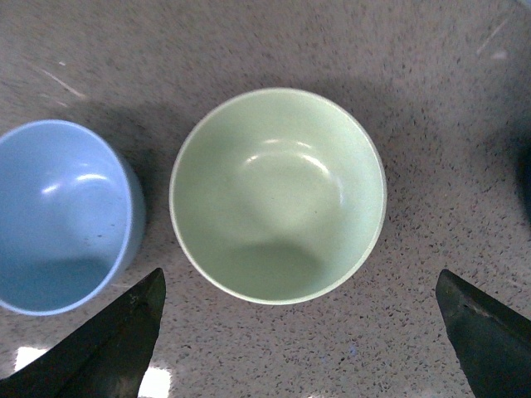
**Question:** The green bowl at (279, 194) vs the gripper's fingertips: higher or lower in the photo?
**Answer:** Higher.

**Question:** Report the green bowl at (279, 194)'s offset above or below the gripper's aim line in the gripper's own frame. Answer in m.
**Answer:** 0.051 metres down.

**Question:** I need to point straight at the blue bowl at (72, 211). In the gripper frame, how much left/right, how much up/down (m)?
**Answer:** 0.169 metres left, 0.073 metres down.

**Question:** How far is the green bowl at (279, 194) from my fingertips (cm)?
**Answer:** 15.5 centimetres.

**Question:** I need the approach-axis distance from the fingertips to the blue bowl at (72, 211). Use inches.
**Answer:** 6.1 inches.

